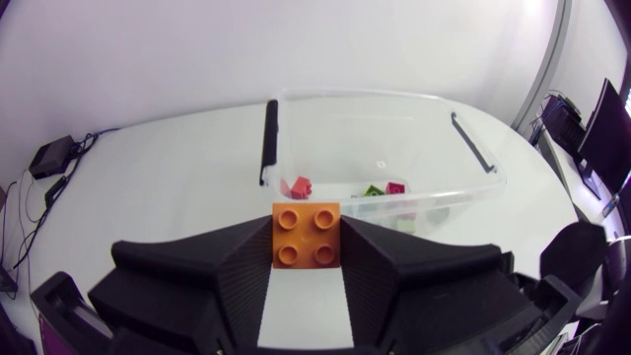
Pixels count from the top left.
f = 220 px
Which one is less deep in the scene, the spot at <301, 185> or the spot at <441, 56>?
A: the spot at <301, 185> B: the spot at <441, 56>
A
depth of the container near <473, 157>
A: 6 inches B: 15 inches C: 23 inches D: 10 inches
D
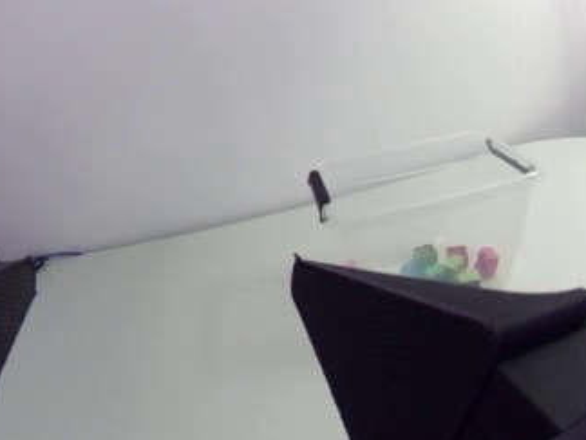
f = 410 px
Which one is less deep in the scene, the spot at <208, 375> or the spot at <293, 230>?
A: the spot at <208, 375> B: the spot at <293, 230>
A
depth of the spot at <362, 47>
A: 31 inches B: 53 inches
A
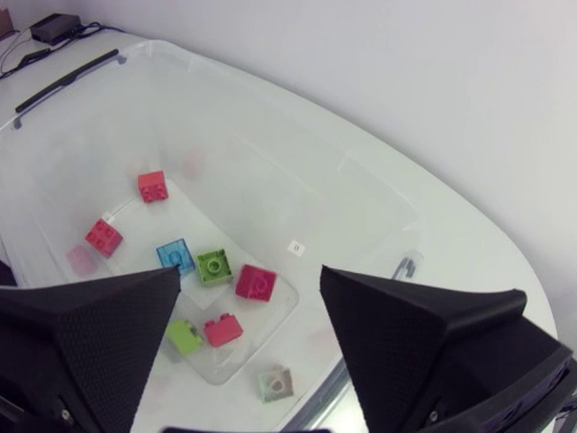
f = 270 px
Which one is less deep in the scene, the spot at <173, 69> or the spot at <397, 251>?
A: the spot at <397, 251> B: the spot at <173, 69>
A
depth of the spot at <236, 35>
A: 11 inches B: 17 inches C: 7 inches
B
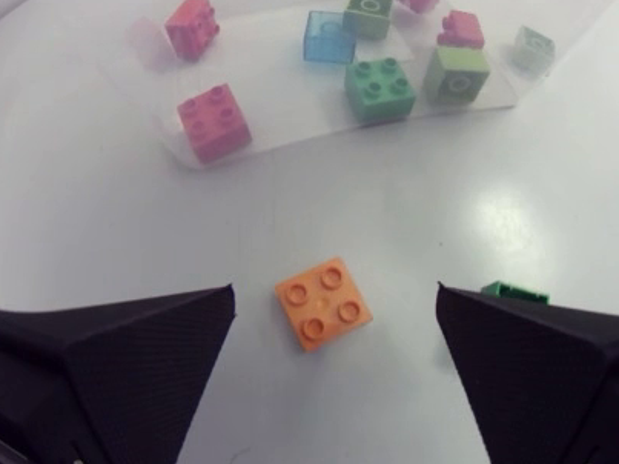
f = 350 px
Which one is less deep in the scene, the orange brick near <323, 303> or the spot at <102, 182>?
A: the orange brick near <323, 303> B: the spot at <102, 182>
A
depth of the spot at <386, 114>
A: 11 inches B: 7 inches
B
